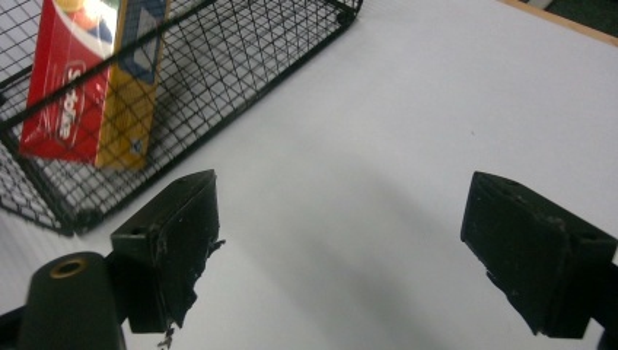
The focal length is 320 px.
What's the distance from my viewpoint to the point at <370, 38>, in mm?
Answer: The camera is 310 millimeters from the point at <370, 38>.
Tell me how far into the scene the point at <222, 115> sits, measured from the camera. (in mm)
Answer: It's about 266 millimeters away.
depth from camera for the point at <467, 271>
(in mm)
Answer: Roughly 201 millimeters.
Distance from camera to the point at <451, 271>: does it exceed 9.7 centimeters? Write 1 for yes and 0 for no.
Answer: 1
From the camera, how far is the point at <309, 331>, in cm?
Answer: Looks like 18.9 centimeters.
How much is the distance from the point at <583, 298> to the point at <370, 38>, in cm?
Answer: roughly 29.3 centimeters
